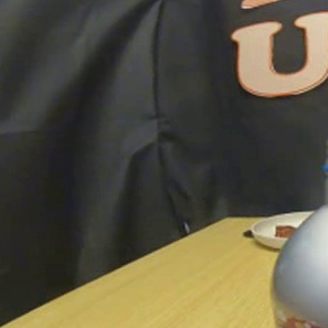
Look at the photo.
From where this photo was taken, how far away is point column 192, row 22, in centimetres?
The z-distance from the camera to point column 192, row 22 is 110 centimetres.
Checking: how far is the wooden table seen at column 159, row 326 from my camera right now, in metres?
The z-distance from the camera to the wooden table seen at column 159, row 326 is 0.35 metres.
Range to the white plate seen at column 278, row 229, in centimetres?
The estimated depth of the white plate seen at column 278, row 229 from the camera is 62 centimetres.
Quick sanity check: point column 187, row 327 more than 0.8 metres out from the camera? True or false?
False.
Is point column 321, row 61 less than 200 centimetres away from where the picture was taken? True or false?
True.
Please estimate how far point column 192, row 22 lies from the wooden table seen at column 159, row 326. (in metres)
A straight line from point column 192, row 22 to the wooden table seen at column 159, row 326 would be 1.03 metres long.
